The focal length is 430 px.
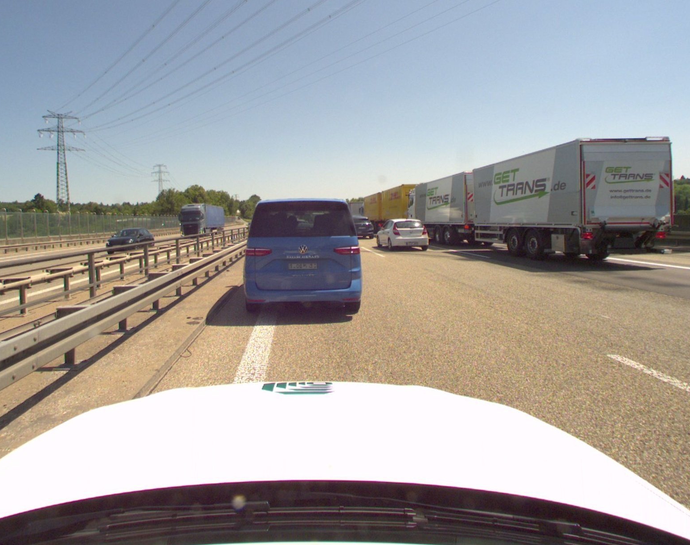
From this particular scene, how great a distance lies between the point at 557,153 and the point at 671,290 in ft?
19.7

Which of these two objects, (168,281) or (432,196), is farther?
(432,196)

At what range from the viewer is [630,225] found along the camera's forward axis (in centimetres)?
1325

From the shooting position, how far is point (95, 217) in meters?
47.4

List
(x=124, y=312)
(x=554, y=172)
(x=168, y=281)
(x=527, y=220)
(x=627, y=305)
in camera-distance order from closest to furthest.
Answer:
1. (x=124, y=312)
2. (x=168, y=281)
3. (x=627, y=305)
4. (x=554, y=172)
5. (x=527, y=220)

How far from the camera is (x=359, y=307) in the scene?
7.22 metres

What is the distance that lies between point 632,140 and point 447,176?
10.6 m

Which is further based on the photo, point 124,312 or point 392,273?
point 392,273

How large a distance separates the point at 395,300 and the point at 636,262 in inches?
401

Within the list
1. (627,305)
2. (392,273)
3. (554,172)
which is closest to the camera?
(627,305)

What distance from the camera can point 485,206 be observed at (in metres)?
19.1

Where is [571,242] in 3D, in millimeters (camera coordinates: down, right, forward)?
(-975, 6772, 14111)

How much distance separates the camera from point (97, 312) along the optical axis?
13.0ft

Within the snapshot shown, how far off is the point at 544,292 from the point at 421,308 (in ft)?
10.2

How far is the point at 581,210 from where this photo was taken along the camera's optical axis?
12868 mm

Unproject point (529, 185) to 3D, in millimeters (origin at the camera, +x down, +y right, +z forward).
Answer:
(-3004, 6239, 15475)

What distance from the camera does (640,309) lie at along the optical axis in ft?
24.9

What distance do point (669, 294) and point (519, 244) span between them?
7.84 m

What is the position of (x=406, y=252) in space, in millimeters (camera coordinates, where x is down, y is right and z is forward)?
(-917, 2553, 19298)

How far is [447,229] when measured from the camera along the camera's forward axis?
78.7 ft

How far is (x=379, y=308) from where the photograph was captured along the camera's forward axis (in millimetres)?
7468

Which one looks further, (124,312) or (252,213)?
(252,213)

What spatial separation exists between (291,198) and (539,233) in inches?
432
